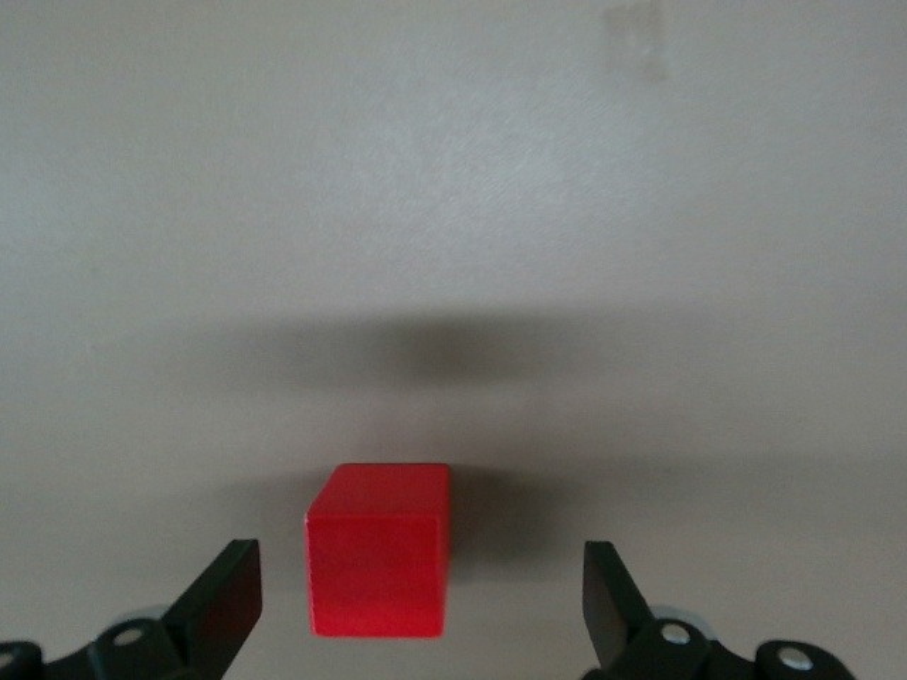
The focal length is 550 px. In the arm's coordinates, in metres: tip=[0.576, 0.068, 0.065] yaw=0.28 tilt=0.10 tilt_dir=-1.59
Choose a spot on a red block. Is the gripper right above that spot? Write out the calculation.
Red block: pixel (379, 517)
Spot straight below the gripper: (431, 505)
Gap right in the image: about -0.017 m
Gap up in the image: about -0.001 m
Image right, in the arm's axes = (cos(yaw), sin(yaw)) = (cos(0.28), sin(0.28)) = (0.961, 0.276)
Image up, in the arm's axes = (-sin(yaw), cos(yaw)) = (-0.276, 0.961)
Move = gap right * image right + gap up * image up = -0.017 * (0.961, 0.276) + (-0.001) * (-0.276, 0.961) = (-0.016, -0.006) m
Goal = tip + move = (0.576, 0.068) + (-0.016, -0.006) = (0.560, 0.062) m
Distance to move = sqrt((-0.016)^2 + (-0.006)^2) = 0.017 m
Lined up (within 0.02 m)? 0.017 < 0.02, so yes
